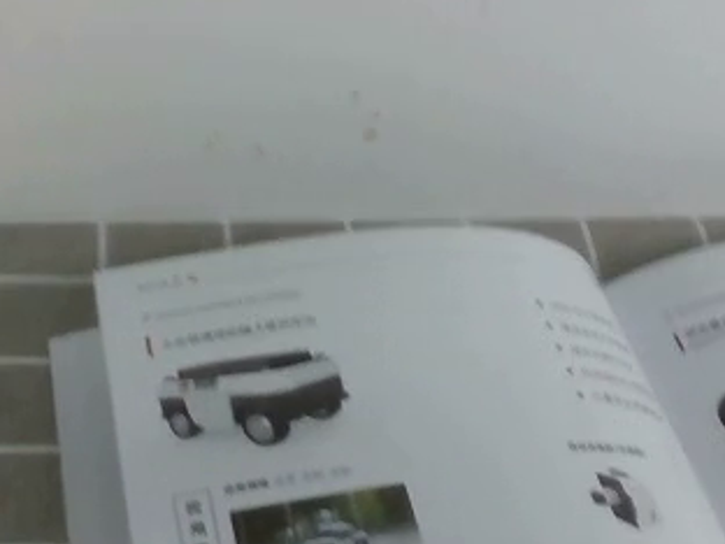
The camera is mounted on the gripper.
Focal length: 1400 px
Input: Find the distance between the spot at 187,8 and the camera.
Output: ~0.477 m
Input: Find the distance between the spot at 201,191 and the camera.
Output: ~0.543 m
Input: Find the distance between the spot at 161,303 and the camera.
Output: ~0.525 m
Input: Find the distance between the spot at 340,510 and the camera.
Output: ~0.455 m
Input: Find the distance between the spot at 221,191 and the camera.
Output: ~0.545 m
